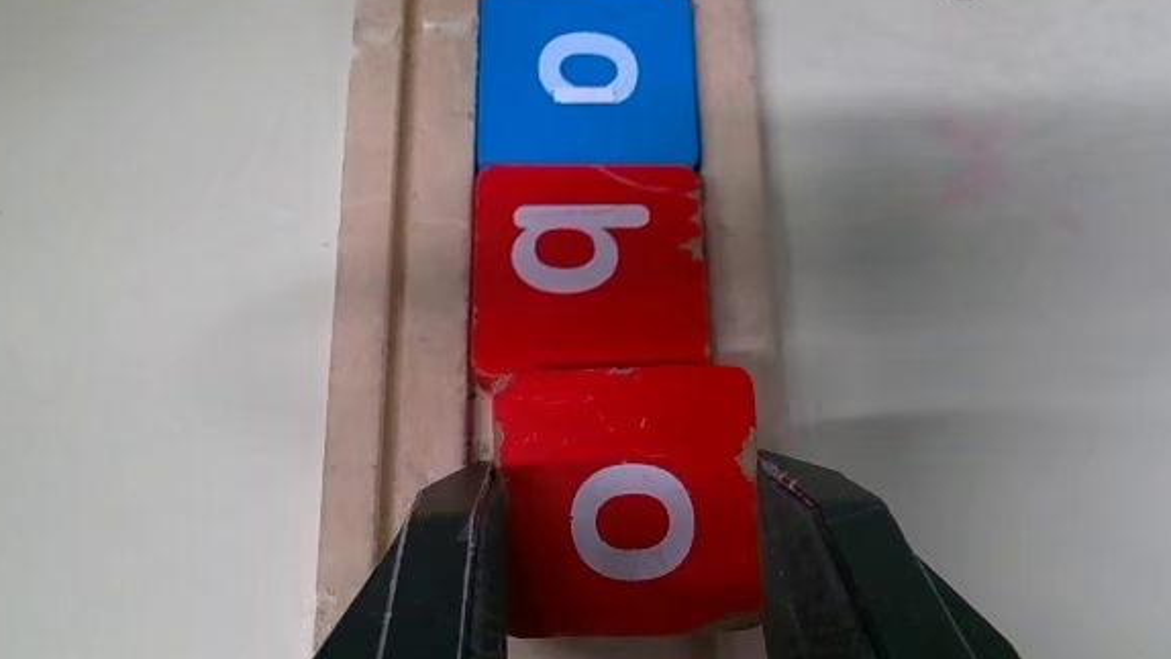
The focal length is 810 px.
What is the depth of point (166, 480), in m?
0.114
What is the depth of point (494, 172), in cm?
11.5
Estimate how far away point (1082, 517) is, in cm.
11.3
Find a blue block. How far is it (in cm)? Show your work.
Position in the image: (608, 43)
Edge pixels: (480, 72), (694, 72)
Size in pixels = 694 - 480 = 214 px
Physical size ≈ 3.2 cm
Depth = focal length × physical size / size in pixels = 810 × 3.2 / 214 = 12.1 cm
